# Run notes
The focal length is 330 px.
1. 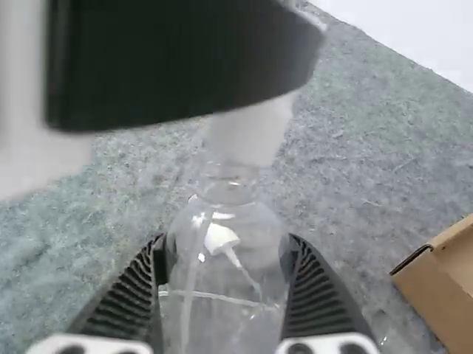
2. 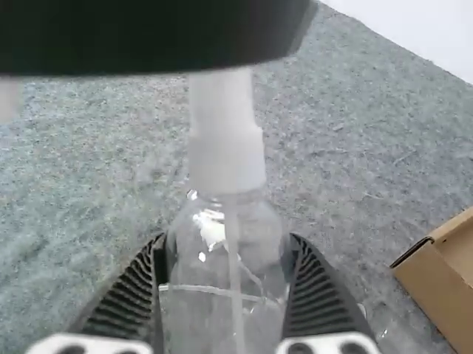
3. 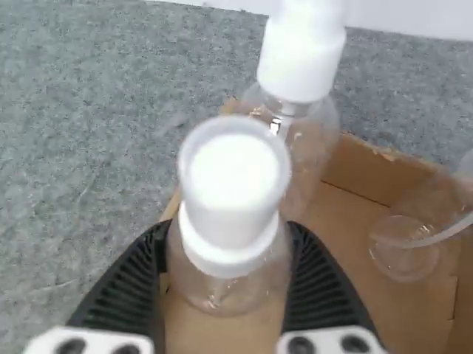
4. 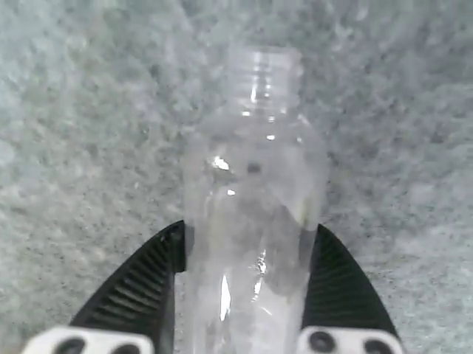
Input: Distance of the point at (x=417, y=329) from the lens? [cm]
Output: 15.1
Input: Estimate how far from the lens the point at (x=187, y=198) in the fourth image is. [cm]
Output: 12.5
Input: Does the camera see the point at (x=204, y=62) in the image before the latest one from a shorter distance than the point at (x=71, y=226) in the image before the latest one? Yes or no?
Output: no
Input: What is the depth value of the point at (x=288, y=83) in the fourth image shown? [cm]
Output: 10.4
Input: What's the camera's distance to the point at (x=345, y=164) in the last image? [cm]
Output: 11.9
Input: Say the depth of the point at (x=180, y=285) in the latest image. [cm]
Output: 14.1
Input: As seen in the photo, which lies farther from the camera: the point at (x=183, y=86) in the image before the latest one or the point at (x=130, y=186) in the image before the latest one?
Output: point at (x=183, y=86) in the image before the latest one
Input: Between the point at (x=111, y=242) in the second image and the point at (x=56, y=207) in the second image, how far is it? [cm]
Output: 5.0
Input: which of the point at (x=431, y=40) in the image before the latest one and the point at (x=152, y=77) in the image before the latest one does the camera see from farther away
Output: point at (x=431, y=40) in the image before the latest one
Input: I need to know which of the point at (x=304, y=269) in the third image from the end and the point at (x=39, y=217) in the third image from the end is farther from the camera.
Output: point at (x=39, y=217) in the third image from the end
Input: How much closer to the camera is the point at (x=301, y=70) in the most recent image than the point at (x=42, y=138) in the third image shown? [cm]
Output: 14.6
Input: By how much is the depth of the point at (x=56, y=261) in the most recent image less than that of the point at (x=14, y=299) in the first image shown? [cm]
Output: 5.7
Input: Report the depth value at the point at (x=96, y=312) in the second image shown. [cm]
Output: 8.3
